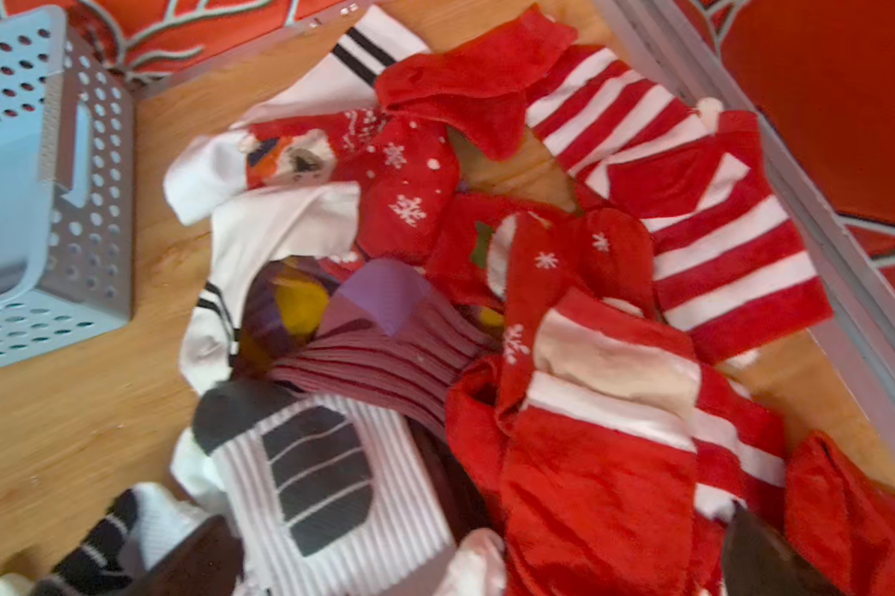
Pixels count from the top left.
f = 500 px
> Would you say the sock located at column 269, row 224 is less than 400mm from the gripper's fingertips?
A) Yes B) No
A
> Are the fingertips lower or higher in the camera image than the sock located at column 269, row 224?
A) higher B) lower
B
